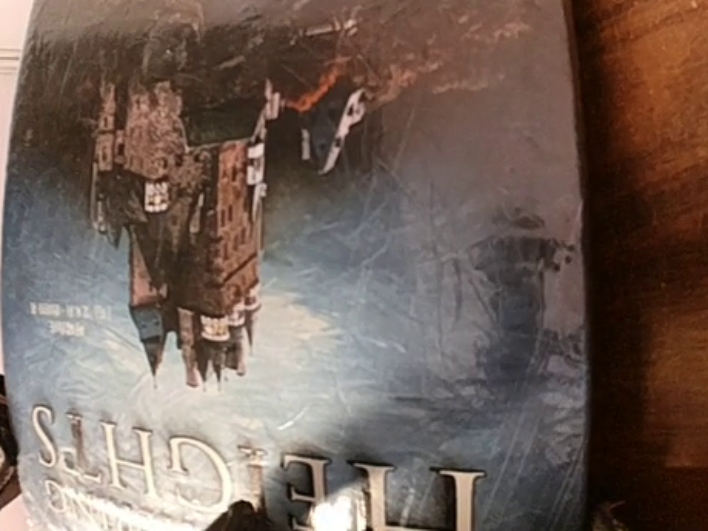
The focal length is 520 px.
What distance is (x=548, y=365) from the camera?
80 millimetres

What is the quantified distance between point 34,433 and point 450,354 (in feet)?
0.380

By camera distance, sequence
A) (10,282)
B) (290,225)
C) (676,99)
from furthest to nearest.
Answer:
(10,282) → (290,225) → (676,99)

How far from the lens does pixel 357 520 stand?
90mm

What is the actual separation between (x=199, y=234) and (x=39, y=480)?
92 mm

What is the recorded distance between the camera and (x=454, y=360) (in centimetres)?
8.6

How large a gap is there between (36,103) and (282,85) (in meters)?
0.082

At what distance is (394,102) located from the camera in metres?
0.091

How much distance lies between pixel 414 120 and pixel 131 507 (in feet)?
0.352

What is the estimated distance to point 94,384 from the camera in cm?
11.3

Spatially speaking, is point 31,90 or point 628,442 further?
point 31,90

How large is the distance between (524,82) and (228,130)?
0.058 metres

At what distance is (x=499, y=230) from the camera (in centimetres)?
8.4

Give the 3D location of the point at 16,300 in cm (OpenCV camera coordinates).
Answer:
(-9.4, 1.0, 12.5)

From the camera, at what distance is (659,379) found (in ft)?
0.258

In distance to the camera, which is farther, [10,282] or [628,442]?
[10,282]

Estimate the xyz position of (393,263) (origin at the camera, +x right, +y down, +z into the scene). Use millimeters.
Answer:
(7, 0, 90)

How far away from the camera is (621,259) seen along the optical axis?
8.6 centimetres

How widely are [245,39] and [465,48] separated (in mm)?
46

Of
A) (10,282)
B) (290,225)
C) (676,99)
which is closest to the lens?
(676,99)

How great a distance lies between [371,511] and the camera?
0.089 metres

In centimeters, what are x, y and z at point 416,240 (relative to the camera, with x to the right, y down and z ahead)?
(1.1, -0.4, 8.9)

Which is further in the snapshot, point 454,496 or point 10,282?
point 10,282
